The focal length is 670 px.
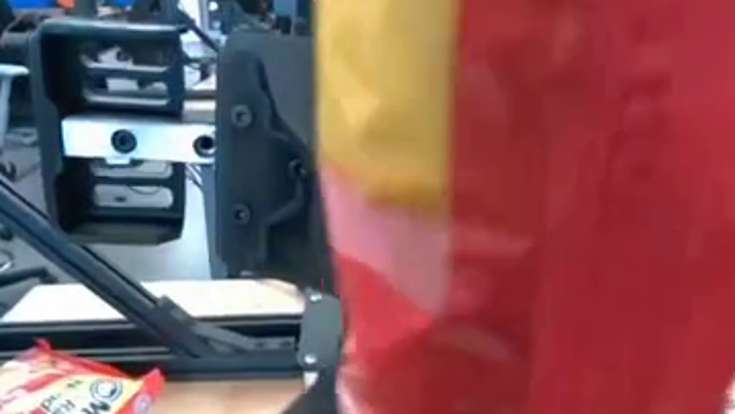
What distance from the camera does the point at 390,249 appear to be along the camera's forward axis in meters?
0.05

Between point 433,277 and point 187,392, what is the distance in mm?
468

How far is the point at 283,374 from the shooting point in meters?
0.49

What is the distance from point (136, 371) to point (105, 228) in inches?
12.74

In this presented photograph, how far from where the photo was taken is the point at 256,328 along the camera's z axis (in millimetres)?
542

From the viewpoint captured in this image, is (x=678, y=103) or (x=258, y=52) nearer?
(x=678, y=103)

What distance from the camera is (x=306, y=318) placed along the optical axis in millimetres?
536

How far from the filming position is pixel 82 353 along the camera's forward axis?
504 millimetres

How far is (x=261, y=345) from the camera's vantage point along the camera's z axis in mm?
503

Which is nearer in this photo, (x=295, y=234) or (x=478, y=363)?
(x=478, y=363)

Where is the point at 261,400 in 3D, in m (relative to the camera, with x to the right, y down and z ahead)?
(-0.076, 0.140, 0.470)

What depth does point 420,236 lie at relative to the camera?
0.05 m

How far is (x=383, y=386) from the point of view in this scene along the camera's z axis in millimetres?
56

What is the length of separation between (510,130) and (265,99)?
0.12 meters

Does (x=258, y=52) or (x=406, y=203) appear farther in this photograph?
(x=258, y=52)

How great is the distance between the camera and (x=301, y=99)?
165mm

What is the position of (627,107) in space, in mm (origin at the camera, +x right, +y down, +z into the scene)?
(18, -7, 46)

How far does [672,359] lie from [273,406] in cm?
44.0

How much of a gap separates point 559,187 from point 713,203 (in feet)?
0.04

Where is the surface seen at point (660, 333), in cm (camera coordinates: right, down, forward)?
(2.3, 1.0, 5.1)
